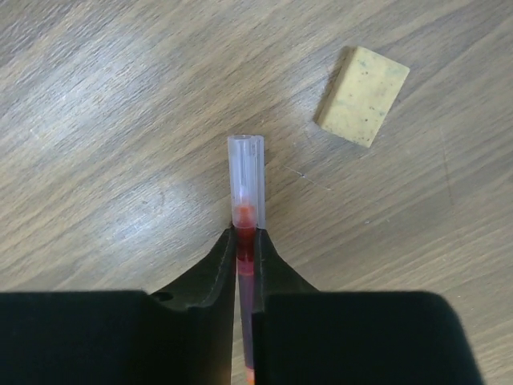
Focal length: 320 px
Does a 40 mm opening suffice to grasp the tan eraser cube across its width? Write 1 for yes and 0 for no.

1

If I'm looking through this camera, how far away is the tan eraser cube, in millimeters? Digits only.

114

